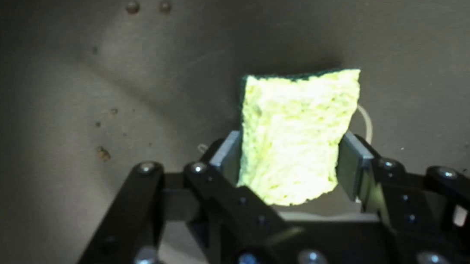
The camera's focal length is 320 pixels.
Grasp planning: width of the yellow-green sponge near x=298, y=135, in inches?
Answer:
approximately 1.8 in
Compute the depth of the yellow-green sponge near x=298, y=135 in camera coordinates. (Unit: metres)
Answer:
approximately 0.142 m
